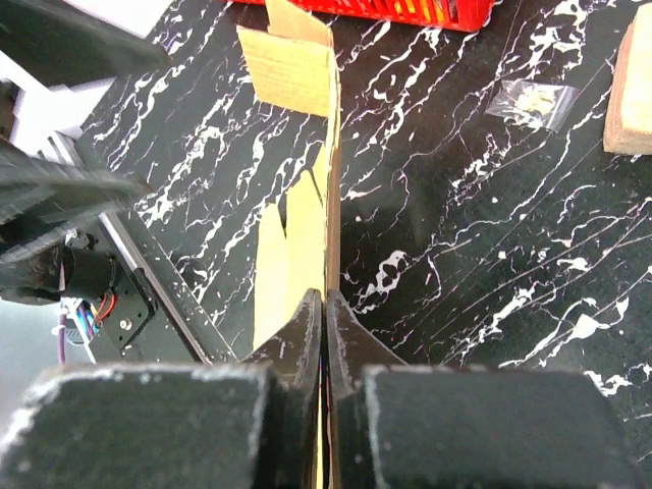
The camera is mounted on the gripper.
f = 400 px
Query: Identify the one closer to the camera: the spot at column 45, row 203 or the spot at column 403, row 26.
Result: It's the spot at column 45, row 203.
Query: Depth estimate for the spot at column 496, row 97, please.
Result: Close to 14.0 in.
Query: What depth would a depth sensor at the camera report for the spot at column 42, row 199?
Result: Around 6.4 in.
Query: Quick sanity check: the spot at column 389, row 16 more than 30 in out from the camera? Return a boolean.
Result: false
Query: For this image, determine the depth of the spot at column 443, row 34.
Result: 15.6 in from the camera.
